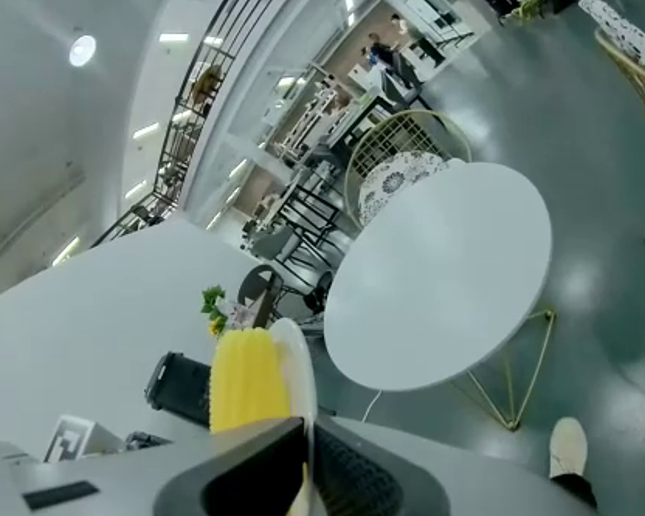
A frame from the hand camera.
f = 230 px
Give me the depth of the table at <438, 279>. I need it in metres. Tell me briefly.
The depth is 0.36 metres.

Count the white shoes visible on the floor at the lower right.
One shoe.

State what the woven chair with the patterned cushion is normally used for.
It is normally used for sitting on.

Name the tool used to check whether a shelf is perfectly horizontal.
A spirit level.

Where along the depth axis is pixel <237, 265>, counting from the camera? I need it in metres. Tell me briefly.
Maybe 3.66 metres.

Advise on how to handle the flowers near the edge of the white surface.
Gently, without crushing the petals.

